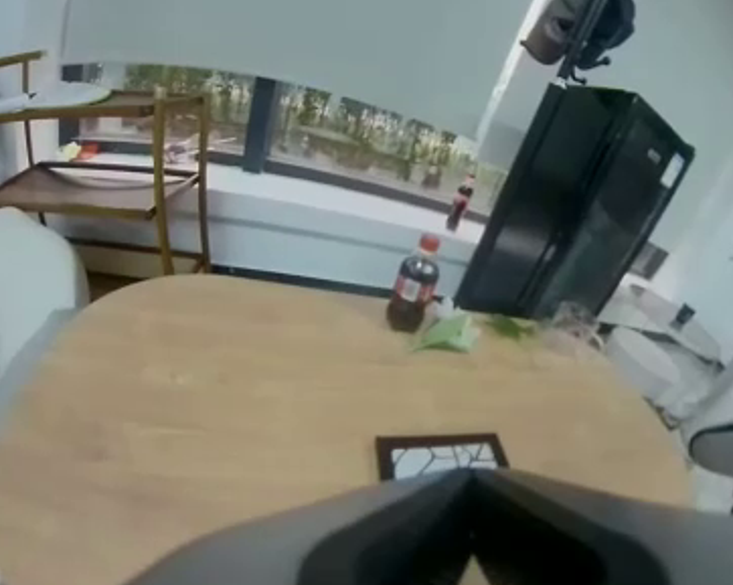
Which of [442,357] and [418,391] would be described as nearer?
[418,391]

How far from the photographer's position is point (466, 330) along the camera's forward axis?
0.459m

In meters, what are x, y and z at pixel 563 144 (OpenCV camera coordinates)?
(0.475, -0.393, 0.629)

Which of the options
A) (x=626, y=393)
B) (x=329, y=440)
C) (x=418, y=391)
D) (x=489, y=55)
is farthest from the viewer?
(x=489, y=55)

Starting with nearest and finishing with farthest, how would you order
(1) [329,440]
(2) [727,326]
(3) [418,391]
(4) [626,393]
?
(1) [329,440] → (3) [418,391] → (4) [626,393] → (2) [727,326]

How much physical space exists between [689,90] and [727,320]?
84.23 inches

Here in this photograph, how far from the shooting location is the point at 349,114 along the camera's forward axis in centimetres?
112.6

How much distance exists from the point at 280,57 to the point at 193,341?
3.183ft

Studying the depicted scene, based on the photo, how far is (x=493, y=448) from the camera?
0.300m

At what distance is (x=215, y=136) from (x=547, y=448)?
1.429 m

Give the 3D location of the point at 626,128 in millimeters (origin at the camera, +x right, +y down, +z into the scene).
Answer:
(595, -425, 519)

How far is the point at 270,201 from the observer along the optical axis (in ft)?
3.238

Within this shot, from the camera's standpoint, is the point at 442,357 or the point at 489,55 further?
the point at 489,55

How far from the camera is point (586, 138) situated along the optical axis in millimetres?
625

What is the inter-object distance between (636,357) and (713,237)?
1136mm

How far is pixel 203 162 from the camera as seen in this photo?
0.781 meters

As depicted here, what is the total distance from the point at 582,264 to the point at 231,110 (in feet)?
4.404

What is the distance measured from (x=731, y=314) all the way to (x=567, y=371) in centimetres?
288.7

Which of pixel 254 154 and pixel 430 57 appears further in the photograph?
pixel 254 154

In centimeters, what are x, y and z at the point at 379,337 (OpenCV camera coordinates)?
(1.8, 6.4, 44.5)

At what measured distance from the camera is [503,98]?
98.0 centimetres

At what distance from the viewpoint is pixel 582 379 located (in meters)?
0.444

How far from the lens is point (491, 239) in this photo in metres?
0.780
